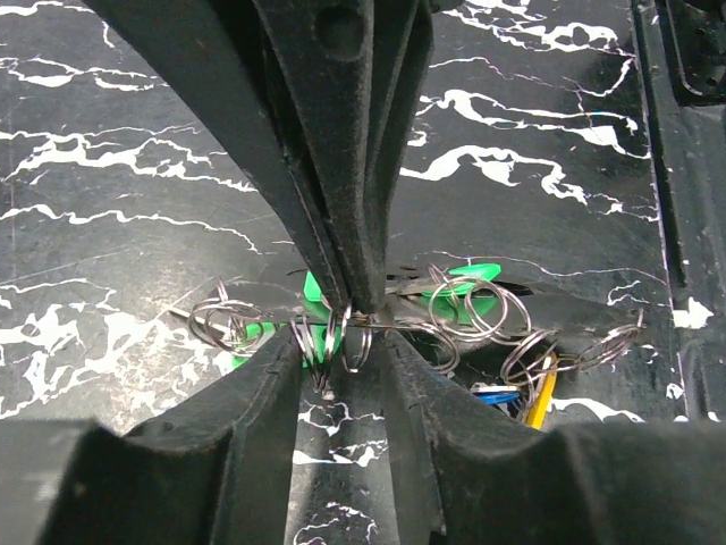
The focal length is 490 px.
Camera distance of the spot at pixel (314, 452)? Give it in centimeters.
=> Its depth is about 19.2 cm.
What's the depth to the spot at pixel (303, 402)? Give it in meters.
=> About 0.200 m from the camera.
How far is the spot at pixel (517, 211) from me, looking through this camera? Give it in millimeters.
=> The camera is 242 mm from the spot at pixel (517, 211).
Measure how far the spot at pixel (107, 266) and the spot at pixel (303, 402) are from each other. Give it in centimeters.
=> Somewhere around 11.5 cm.
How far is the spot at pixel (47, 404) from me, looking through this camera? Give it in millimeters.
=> It's about 198 mm away.
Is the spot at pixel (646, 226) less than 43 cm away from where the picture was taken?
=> yes
